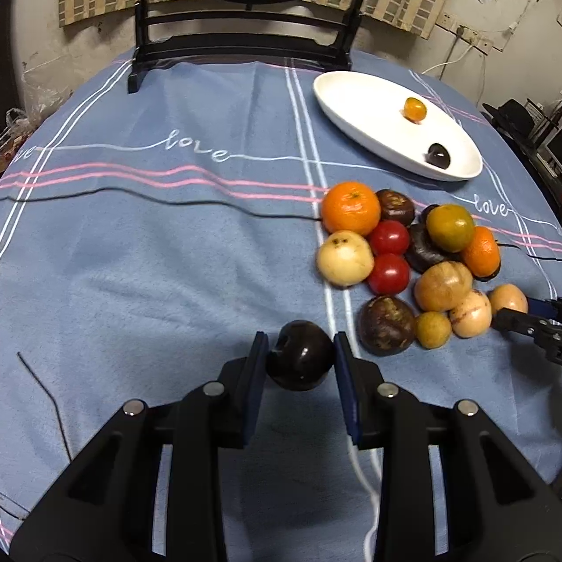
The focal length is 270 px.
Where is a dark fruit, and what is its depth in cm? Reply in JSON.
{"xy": [300, 360], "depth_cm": 10.5}
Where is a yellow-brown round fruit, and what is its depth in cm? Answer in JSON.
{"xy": [442, 287], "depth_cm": 16.9}
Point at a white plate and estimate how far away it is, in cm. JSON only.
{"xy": [366, 105], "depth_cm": 33.7}
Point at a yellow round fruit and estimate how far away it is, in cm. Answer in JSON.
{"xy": [449, 224], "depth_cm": 17.9}
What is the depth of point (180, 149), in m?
0.215
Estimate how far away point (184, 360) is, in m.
0.140
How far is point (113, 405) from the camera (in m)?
0.113
